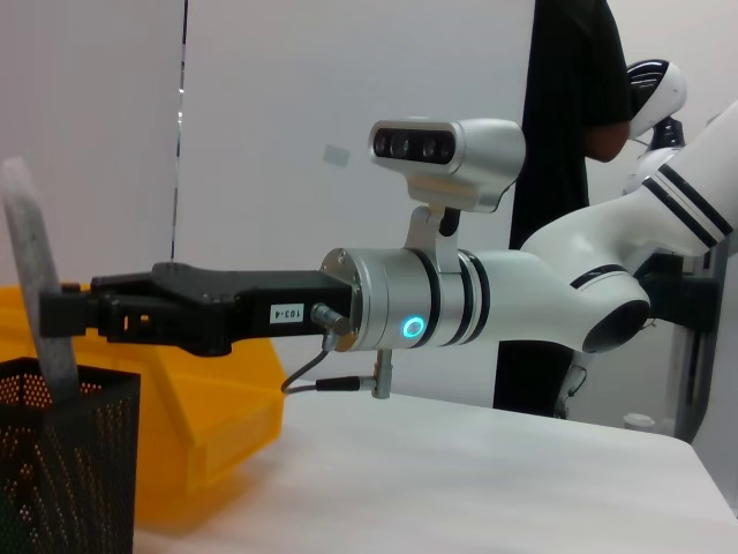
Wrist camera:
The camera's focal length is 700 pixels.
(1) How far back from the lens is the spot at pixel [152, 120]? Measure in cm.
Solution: Somewhere near 79.6 cm.
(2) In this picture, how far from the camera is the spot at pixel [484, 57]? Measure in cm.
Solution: 75.4 cm from the camera.
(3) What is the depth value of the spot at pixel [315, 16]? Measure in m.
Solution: The spot at pixel [315, 16] sits about 0.792 m away.
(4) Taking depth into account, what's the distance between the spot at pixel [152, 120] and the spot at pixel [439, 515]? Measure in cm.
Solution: I'd say 54.6 cm.
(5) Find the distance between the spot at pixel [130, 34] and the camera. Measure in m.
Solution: The depth is 0.743 m.
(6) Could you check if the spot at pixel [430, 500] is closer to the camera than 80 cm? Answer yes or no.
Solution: Yes.
